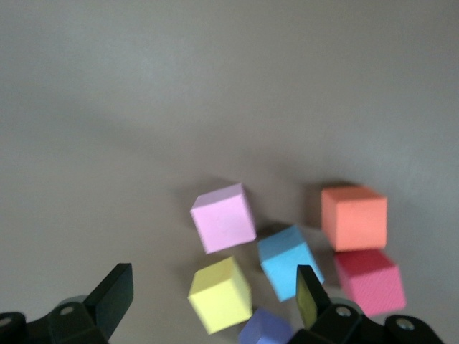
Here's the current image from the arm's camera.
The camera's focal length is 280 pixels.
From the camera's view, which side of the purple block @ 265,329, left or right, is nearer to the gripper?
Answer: left
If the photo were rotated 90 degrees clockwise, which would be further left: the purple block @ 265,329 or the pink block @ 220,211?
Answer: the purple block
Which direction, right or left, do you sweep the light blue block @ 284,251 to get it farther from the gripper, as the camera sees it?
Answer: right
